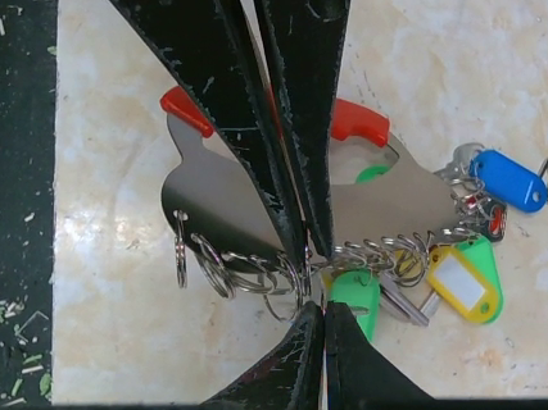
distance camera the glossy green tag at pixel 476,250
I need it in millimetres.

about 259 millimetres

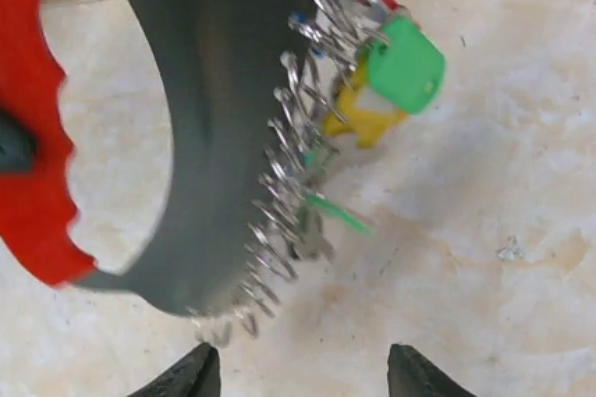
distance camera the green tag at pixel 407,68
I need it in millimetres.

about 156 millimetres

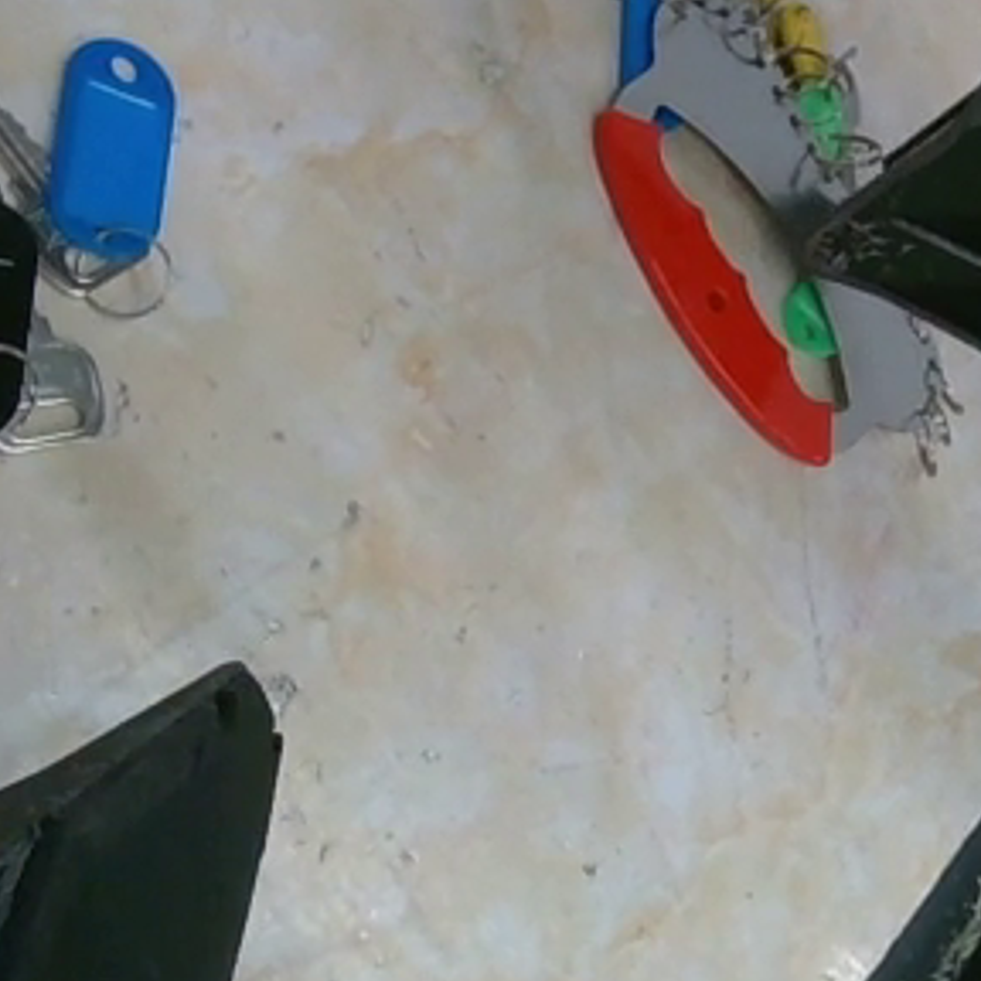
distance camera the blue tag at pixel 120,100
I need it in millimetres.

about 270 millimetres

